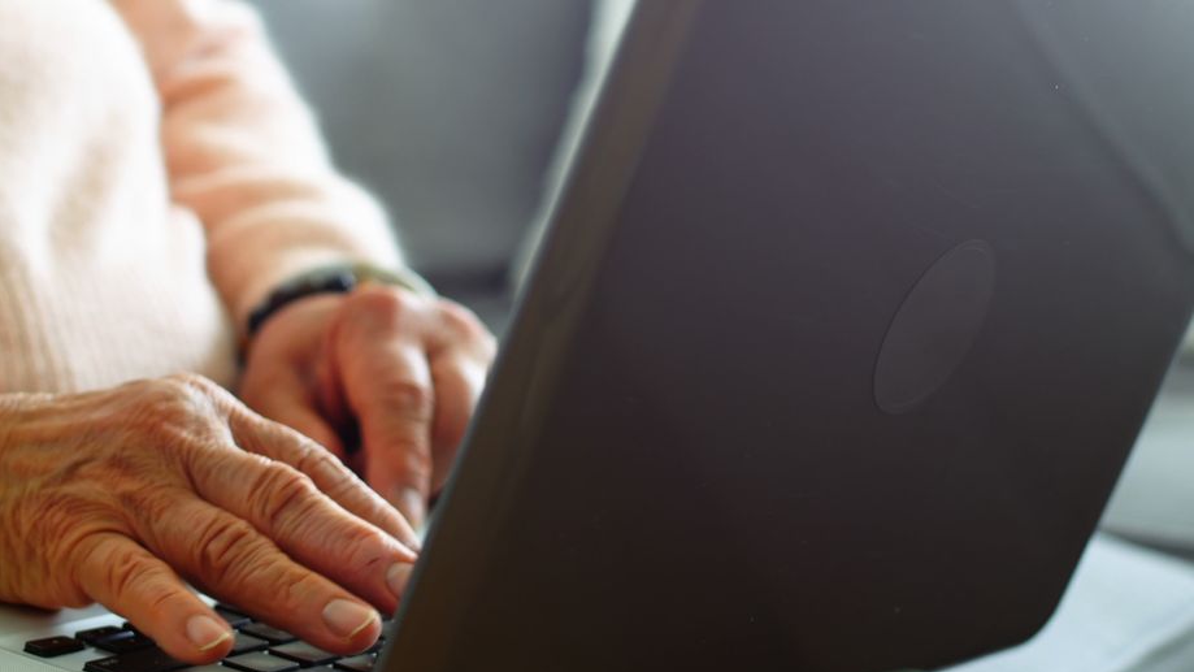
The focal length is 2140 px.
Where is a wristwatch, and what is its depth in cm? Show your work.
Location: (331, 285)
Opposite edges: (248, 313), (422, 278)
Size in the image = √((422 - 248)² + (313 - 278)²) = 177 px
Real size ≈ 6.0 cm
Distance = focal length · real size / size in the image = 2140 · 6.0 / 177 = 72.5 cm
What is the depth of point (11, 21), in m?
0.644
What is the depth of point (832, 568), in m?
0.433
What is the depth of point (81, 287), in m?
0.636
